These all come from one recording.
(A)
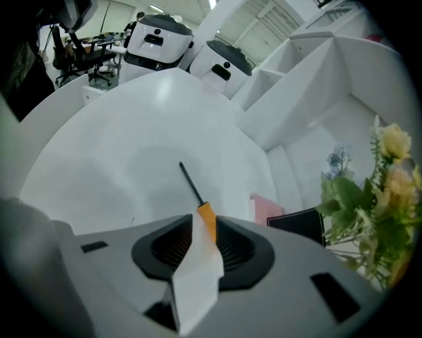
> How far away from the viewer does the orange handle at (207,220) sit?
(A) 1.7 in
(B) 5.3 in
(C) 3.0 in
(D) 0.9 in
(B)
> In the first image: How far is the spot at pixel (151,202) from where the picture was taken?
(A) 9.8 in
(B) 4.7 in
(B)
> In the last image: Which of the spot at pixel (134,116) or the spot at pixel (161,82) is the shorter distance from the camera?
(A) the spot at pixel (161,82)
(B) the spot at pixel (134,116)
(B)
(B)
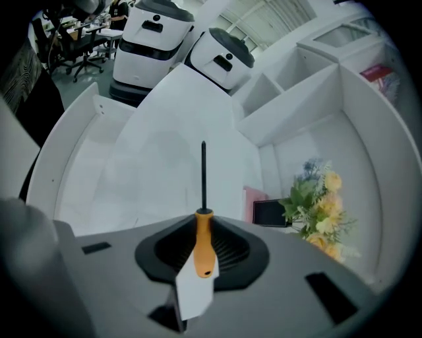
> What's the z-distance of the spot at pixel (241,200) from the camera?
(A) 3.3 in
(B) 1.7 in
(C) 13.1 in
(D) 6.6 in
(C)
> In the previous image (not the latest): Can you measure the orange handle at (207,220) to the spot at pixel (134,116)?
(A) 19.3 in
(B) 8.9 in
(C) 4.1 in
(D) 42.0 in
(B)
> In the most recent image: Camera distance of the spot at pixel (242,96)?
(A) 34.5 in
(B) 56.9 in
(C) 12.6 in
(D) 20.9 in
(D)
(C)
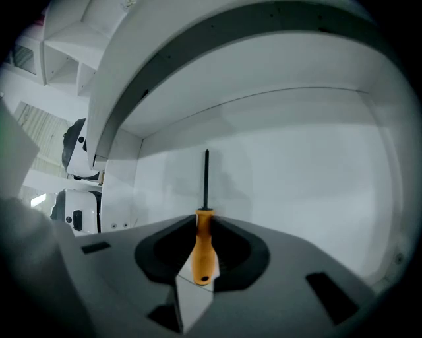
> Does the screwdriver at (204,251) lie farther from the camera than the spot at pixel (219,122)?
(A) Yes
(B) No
(B)
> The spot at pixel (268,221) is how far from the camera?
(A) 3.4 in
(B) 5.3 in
(A)
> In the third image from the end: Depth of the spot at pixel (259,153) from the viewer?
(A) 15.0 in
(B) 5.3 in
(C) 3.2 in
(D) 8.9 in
(A)
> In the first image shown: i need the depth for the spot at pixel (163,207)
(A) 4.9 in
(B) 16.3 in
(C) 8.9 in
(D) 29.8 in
(A)
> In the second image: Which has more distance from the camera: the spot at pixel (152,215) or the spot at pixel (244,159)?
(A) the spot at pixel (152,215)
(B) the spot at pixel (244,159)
(B)
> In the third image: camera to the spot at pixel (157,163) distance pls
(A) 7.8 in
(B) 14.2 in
(A)
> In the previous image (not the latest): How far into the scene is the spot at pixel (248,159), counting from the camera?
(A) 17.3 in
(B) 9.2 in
(A)
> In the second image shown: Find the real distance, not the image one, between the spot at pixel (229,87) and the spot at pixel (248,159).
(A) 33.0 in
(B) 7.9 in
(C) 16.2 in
(A)
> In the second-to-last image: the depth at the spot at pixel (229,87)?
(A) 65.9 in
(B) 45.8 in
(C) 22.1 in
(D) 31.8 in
(D)
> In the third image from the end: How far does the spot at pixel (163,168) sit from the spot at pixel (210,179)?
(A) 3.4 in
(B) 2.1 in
(A)
